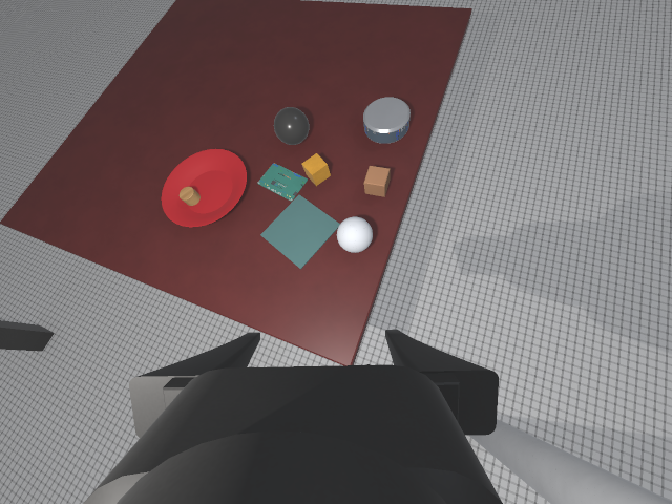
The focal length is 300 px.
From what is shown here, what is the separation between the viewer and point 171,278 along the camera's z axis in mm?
524

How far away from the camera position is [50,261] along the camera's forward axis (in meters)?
1.567

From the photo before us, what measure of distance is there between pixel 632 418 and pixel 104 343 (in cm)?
203.7

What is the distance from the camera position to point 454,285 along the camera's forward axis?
1179 mm

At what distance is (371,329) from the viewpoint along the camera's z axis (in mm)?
1170

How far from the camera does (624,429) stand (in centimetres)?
93.1

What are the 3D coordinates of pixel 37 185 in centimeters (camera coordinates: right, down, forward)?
(-68.1, -15.2, 67.3)

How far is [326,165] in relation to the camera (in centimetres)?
51.7

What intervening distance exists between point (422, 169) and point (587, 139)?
723 mm

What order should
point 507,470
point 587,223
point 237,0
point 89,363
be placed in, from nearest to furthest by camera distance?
point 237,0 < point 507,470 < point 587,223 < point 89,363

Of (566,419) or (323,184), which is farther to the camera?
(566,419)

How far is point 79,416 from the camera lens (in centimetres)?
123.7

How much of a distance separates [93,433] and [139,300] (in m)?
0.545

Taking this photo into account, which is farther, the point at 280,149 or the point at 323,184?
the point at 280,149

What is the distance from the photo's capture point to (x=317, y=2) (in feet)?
2.459

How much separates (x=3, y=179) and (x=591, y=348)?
3225mm

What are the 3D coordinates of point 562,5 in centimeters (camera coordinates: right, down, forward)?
(125.0, -136.0, 163.0)
